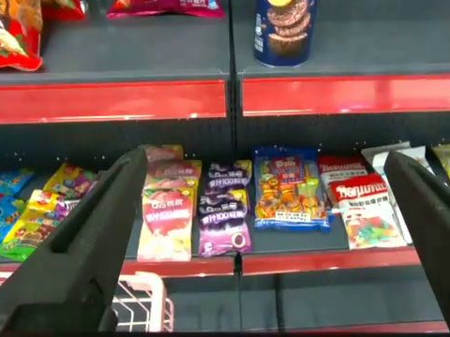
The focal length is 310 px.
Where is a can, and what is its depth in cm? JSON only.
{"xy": [284, 15], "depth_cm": 29.3}
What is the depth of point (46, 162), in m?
0.799
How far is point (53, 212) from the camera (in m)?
0.703
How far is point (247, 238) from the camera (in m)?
0.636
